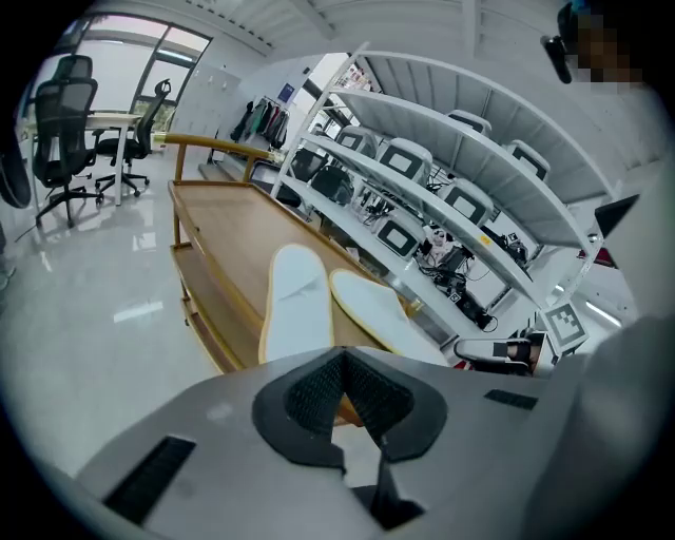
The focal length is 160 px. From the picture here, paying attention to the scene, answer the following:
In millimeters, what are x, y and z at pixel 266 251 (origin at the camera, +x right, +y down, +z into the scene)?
(-141, -36, 282)

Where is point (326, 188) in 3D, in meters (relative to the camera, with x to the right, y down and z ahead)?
(-0.127, -0.691, 1.249)

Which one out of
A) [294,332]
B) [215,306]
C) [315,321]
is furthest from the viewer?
[215,306]

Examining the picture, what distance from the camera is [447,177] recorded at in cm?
112.4

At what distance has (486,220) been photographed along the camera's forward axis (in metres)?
0.73

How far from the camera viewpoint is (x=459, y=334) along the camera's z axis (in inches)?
27.95

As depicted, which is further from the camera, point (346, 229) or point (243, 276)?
point (346, 229)

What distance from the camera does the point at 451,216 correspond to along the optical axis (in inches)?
25.48

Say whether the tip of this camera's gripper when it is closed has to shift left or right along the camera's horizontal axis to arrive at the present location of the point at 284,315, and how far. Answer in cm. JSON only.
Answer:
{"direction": "left", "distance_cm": 7.4}

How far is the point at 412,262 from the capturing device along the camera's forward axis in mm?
1138

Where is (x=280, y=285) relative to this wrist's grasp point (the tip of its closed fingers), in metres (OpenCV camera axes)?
(-0.094, -0.033, 0.105)

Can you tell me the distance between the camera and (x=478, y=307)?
90.3cm

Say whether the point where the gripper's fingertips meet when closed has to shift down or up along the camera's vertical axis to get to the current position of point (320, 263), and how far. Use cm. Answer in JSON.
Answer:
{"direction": "up", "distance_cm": 6.9}

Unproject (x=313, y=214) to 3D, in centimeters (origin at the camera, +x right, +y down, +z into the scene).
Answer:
(-20.6, -41.7, 114.2)

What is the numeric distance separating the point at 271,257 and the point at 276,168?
4.66m

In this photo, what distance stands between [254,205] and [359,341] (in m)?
0.45

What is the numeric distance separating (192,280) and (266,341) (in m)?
0.41

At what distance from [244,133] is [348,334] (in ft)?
14.25

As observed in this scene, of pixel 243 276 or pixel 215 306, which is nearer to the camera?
pixel 243 276

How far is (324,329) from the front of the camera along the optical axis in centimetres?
19.2

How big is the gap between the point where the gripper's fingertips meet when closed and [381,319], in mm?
143

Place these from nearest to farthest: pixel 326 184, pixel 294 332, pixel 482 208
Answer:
pixel 294 332
pixel 482 208
pixel 326 184

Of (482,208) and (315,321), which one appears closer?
(315,321)

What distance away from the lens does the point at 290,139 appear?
3781 millimetres

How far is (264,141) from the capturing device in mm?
3048

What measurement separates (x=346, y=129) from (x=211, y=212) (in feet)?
4.20

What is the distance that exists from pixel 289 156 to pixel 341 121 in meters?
5.12
